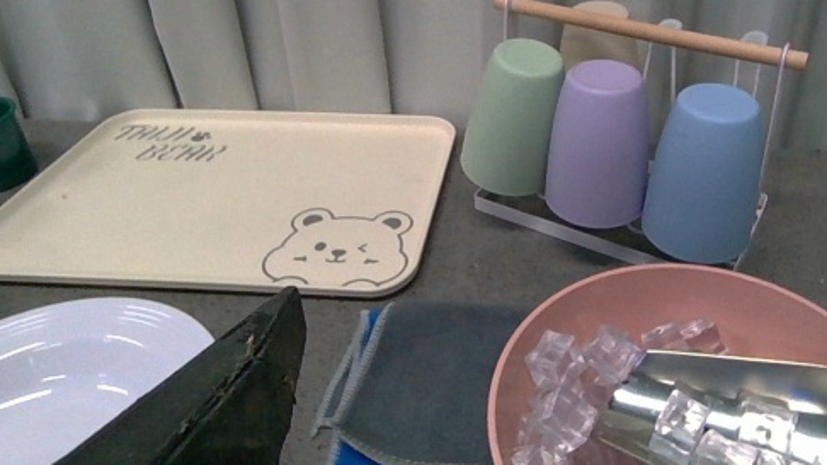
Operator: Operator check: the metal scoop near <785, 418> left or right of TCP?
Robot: right
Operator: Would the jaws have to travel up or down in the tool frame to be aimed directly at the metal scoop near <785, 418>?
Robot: down
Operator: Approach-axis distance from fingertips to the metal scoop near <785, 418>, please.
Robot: 13.2 cm
